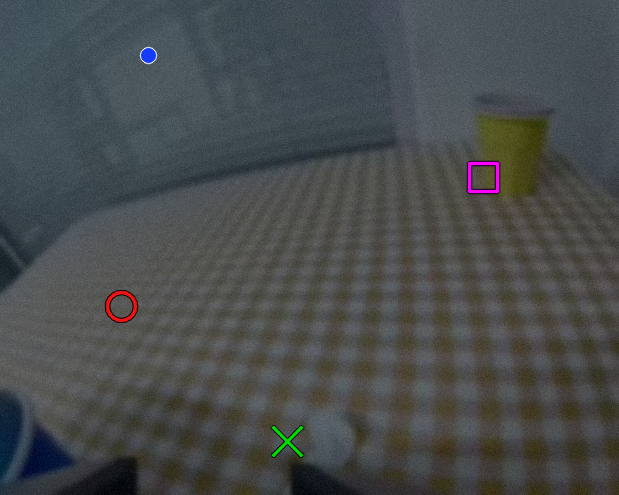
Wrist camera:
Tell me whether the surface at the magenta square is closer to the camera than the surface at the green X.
Nope

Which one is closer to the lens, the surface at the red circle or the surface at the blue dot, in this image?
surface at the red circle

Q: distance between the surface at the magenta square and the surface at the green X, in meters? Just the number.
0.312

